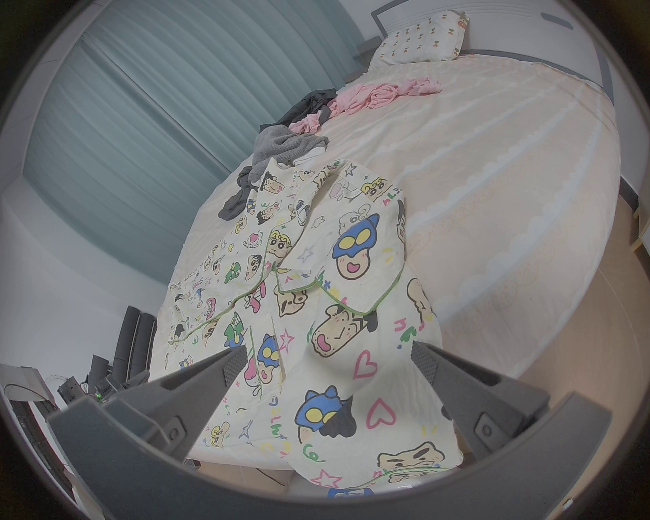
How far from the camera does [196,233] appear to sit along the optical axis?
2.474ft

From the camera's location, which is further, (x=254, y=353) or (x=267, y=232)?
(x=267, y=232)

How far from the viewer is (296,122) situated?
52.4 centimetres

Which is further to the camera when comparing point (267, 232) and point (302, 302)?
point (267, 232)

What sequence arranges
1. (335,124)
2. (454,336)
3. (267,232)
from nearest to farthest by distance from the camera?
(454,336), (267,232), (335,124)

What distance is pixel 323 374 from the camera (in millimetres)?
123

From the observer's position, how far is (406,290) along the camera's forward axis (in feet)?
0.408

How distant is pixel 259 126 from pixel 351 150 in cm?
136.6

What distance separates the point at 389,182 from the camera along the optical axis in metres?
0.208

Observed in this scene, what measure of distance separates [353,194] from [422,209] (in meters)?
0.096

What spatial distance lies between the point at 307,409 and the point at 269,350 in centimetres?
7.6

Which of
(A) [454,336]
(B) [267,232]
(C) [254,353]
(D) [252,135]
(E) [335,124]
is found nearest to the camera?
(A) [454,336]

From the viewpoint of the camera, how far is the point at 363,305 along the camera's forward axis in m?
0.128

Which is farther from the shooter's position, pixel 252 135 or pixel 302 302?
pixel 252 135

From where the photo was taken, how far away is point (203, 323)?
0.843 feet

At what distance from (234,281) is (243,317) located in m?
0.096

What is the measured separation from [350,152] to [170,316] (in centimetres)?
69.4

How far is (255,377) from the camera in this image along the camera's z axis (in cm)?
16.4

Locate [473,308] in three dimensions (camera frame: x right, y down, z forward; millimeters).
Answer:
(107, 34, 100)

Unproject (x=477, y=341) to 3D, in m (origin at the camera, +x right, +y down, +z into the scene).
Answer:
(0.106, 0.056, 0.091)

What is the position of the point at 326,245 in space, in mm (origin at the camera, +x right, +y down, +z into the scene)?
(2, -17, 200)

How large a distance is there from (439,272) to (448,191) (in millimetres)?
95

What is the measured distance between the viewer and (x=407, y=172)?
0.647 ft
